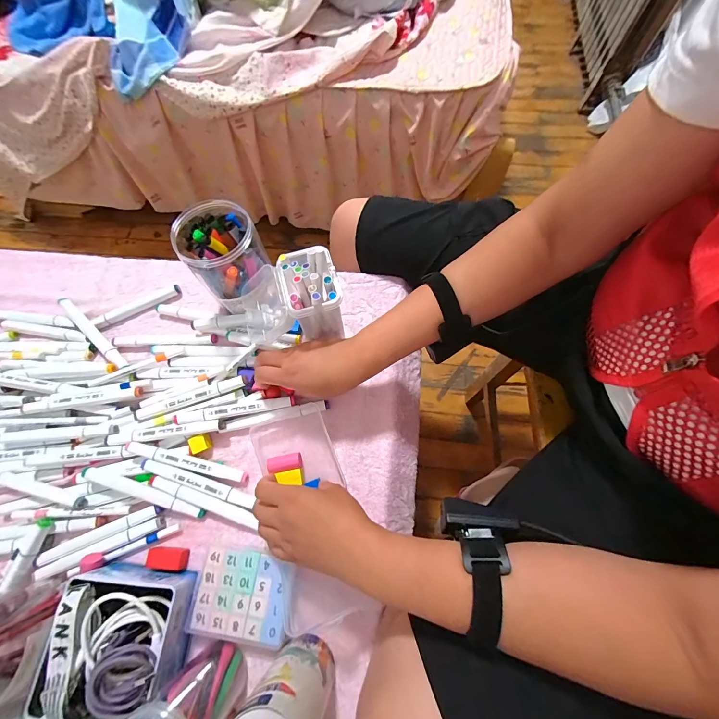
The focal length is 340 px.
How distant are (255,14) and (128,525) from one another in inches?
40.83

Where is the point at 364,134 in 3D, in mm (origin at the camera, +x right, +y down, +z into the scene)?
(13, -564, 841)

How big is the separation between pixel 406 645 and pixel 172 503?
0.304m

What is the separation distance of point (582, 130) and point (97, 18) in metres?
1.569

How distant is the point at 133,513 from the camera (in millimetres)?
416

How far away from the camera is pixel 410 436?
1.507 ft

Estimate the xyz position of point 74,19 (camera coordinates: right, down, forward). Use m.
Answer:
(-0.717, -0.855, 0.846)

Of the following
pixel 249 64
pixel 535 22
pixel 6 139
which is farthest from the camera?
pixel 535 22

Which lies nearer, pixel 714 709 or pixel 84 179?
pixel 714 709

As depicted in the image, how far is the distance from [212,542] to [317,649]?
16.7 centimetres

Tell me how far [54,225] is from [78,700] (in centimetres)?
148.5

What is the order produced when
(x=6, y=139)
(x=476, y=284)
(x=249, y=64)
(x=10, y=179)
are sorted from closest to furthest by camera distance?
(x=476, y=284)
(x=249, y=64)
(x=6, y=139)
(x=10, y=179)

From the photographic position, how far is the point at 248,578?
37.7 cm

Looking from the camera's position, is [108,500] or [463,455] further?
[463,455]

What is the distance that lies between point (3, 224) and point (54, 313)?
3.702ft

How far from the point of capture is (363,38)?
758 millimetres

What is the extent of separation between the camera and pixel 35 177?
0.984 meters

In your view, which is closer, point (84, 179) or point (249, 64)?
point (249, 64)

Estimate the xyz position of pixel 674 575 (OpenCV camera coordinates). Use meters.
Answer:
(0.227, 0.156, 0.242)

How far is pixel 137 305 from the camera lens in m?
0.527

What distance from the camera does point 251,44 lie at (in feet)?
2.481

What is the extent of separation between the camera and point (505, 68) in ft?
2.400

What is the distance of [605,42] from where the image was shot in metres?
1.183
